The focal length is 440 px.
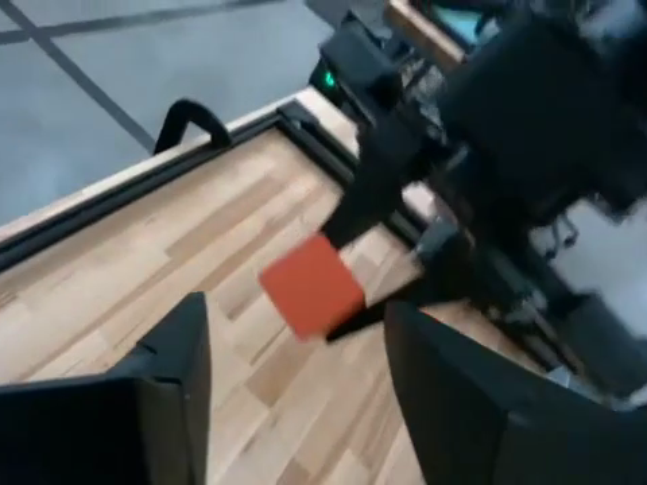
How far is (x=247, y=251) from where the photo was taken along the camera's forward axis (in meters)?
0.553

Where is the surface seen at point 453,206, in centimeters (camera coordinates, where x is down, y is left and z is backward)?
(-1.6, -5.7, -19.9)

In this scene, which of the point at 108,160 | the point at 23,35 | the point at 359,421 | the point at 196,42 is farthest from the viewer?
the point at 196,42

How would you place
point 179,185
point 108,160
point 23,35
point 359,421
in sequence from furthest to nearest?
1. point 23,35
2. point 108,160
3. point 179,185
4. point 359,421

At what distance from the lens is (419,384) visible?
0.086m

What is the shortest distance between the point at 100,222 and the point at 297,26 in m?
3.166

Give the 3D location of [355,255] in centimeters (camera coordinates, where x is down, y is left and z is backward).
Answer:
(1.9, -4.6, -65.4)

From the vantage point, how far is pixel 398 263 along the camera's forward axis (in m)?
0.697

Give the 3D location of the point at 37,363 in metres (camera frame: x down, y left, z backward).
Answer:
(0.105, 0.249, -0.357)

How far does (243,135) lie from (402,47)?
1.215 meters

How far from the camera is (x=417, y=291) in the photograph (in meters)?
0.200

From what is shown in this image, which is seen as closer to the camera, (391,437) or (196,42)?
(391,437)

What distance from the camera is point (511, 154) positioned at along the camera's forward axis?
0.181 meters

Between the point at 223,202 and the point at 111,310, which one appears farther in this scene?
the point at 223,202

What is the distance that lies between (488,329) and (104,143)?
1.554 meters

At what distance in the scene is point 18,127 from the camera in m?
1.481

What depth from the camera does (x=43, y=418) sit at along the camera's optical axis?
39mm

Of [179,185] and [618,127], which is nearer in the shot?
[618,127]

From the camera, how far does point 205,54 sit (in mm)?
2386

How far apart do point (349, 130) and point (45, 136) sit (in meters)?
1.271

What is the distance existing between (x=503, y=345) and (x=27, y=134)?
1656 mm

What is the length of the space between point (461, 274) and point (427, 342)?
118 mm

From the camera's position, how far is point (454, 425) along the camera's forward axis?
7.4cm
